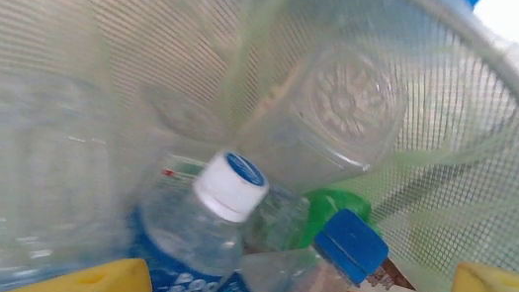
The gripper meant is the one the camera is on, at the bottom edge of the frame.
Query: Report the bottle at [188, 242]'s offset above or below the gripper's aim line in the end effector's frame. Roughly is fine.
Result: 4 centimetres down.
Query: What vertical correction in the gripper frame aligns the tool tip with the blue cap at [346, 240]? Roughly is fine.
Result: 5 centimetres down.
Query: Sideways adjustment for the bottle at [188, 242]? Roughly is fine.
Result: 5 centimetres left.
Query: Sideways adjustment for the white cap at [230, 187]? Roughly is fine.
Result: 3 centimetres left.
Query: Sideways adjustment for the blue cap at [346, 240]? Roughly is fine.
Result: 2 centimetres right.
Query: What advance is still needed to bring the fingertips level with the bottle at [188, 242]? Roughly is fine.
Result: Around 6 centimetres.
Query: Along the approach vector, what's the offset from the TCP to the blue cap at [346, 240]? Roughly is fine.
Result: Around 7 centimetres.
